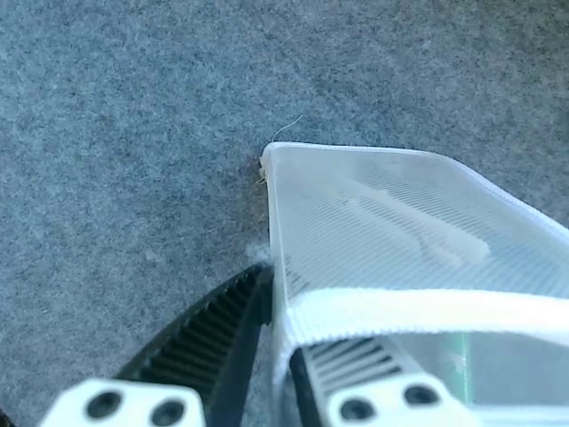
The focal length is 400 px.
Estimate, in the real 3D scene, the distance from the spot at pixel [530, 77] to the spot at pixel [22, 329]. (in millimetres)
400 mm
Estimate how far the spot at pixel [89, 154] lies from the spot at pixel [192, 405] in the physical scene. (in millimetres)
257 mm
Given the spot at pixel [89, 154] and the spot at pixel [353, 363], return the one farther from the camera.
the spot at pixel [89, 154]
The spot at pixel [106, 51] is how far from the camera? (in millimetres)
298 mm
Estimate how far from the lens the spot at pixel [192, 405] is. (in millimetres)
72 mm
